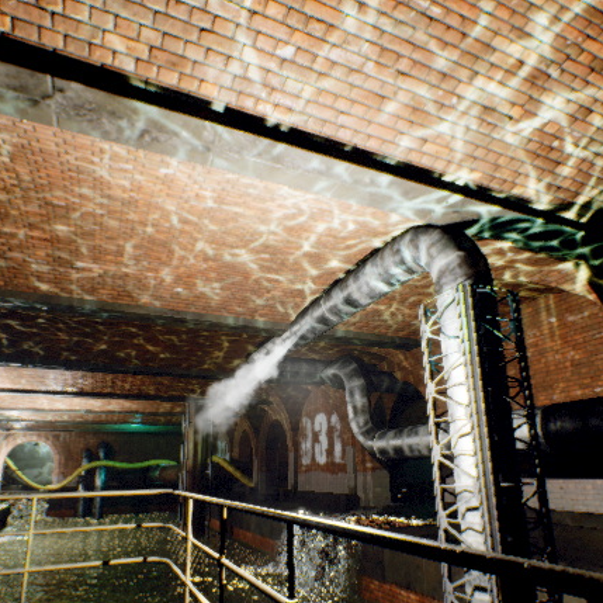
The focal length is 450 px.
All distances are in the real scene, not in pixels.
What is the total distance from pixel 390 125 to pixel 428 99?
0.37 m

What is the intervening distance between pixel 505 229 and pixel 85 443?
3499 cm

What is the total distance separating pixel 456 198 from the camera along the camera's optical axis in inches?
195

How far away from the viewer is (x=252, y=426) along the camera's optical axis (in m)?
22.9

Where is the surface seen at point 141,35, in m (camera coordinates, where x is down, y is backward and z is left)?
(-1.85, -3.45, 1.13)

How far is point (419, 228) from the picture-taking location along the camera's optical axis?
18.8 feet

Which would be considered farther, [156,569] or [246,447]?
[156,569]

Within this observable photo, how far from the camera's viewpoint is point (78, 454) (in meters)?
32.4

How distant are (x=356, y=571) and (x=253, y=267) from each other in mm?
7129

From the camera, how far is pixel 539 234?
18.7 ft

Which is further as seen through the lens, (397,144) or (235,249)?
(235,249)

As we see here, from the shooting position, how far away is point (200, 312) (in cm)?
856

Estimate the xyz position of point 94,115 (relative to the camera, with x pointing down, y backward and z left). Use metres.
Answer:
(-1.45, -3.82, 1.65)

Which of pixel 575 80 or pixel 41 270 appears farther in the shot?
pixel 41 270

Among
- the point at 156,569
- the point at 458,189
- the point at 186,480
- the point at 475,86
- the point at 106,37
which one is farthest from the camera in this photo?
the point at 156,569

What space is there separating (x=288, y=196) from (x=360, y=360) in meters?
9.03

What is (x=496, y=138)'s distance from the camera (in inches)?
178

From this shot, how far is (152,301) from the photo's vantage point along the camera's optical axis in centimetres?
809

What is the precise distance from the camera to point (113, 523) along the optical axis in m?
29.8

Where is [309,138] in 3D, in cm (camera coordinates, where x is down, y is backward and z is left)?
(-145, -430, -8)

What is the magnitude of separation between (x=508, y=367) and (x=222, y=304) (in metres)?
6.13

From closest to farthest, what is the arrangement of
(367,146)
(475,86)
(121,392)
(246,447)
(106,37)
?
(106,37) → (475,86) → (367,146) → (121,392) → (246,447)

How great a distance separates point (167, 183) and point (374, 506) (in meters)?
11.6
